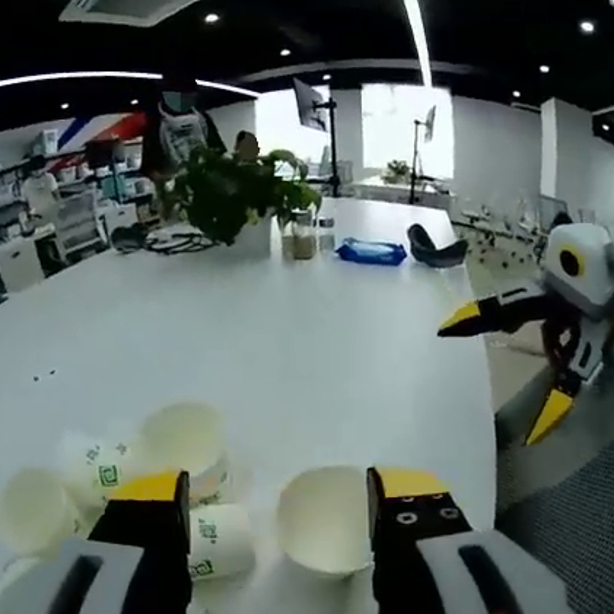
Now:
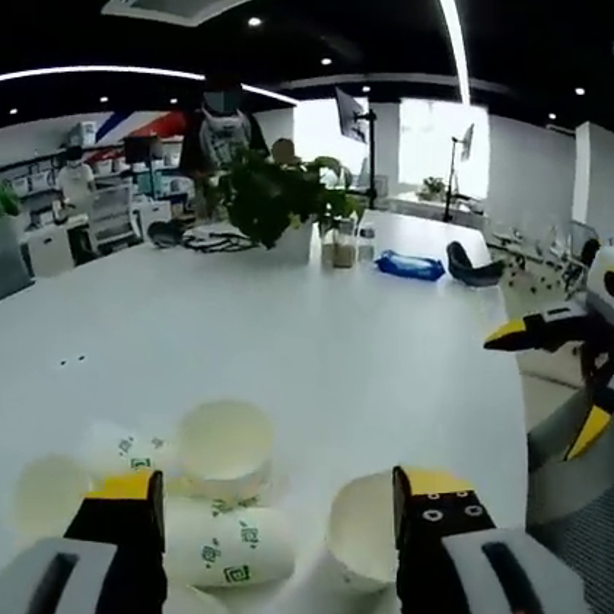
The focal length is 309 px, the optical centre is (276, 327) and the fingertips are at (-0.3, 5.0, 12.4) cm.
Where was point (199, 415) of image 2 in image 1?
[160, 419]
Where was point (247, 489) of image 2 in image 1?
[206, 487]
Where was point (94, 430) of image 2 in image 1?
[65, 443]
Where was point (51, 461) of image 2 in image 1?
[29, 474]
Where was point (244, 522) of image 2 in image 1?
[202, 519]
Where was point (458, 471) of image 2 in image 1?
[431, 468]
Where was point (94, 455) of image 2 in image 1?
[66, 466]
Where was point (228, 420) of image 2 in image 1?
[186, 422]
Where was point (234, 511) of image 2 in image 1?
[198, 508]
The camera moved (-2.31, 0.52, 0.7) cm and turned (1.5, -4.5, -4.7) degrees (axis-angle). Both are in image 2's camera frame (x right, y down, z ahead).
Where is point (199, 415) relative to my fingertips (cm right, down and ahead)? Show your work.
In image 1: (160, 419)
Lens distortion: too large to triangulate
Depth ~ 21.0 cm
Right of the camera ~ -5.5 cm
Down from the camera ~ 6.3 cm
Offset = (right, down, depth) - fingertips = (-5.5, 6.3, 21.0) - (-0.3, 5.0, 12.4) = (-5.2, 1.3, 8.6) cm
If I closed now, would that point be between the fingertips? no
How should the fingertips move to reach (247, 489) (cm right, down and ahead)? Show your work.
In image 1: (206, 487)
Lens distortion: too large to triangulate
Depth ~ 17.9 cm
Right of the camera ~ -1.9 cm
Down from the camera ~ 10.4 cm
Offset = (right, down, depth) - fingertips = (-1.9, 10.4, 17.9) - (-0.3, 5.0, 12.4) = (-1.6, 5.4, 5.5) cm
If I closed now, would that point be between the fingertips? no
